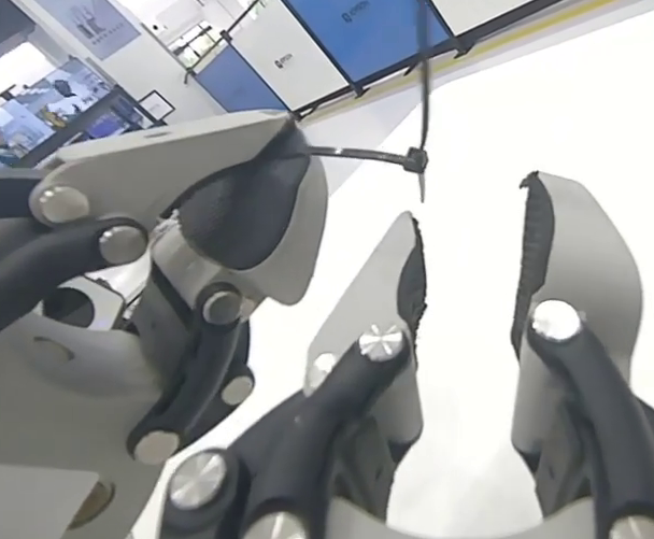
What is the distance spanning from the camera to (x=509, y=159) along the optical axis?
1.237ft

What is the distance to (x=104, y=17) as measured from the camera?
4721 mm

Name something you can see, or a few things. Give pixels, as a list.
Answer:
- tie [367,155]

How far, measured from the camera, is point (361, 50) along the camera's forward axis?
11.382ft

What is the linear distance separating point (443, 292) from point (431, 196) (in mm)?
137

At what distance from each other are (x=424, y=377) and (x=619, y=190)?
6.40 inches

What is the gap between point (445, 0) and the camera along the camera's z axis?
2.634m

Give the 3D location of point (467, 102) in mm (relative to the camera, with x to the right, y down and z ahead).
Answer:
(166, -195, 530)

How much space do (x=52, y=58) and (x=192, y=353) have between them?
5442 mm

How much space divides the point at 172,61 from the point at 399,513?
5320 millimetres

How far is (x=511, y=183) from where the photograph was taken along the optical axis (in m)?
0.349

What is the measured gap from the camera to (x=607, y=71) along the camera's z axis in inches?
13.86

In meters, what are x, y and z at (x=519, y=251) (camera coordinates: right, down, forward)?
(0.126, -0.012, 0.294)

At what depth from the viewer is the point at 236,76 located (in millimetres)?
4726

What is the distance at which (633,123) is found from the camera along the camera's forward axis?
0.936 ft
